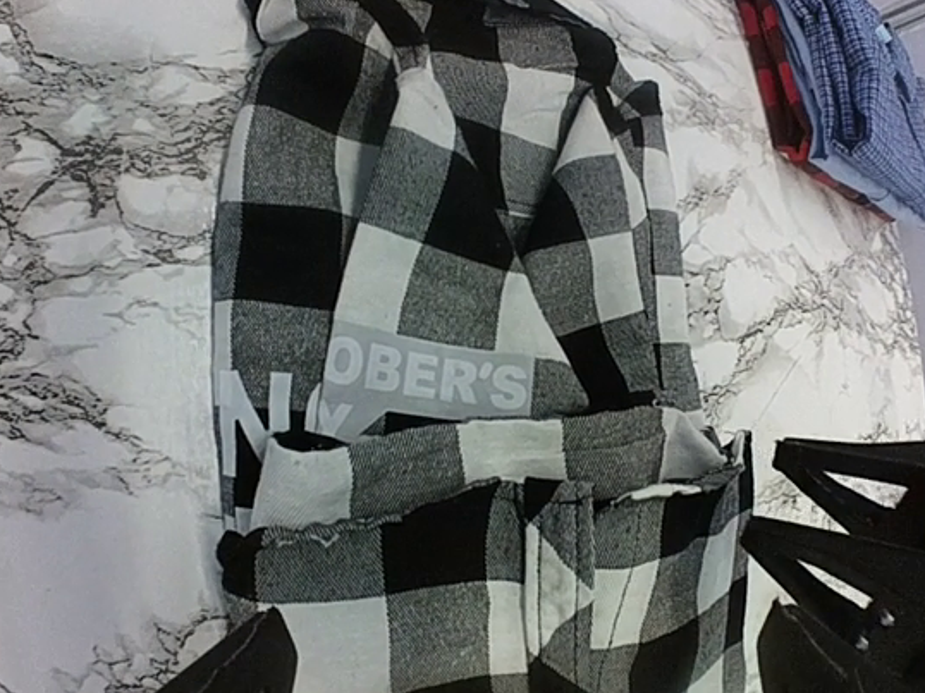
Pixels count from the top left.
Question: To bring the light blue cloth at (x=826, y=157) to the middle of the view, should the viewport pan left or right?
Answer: Right.

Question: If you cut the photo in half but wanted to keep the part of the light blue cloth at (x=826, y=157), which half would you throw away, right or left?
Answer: Left.

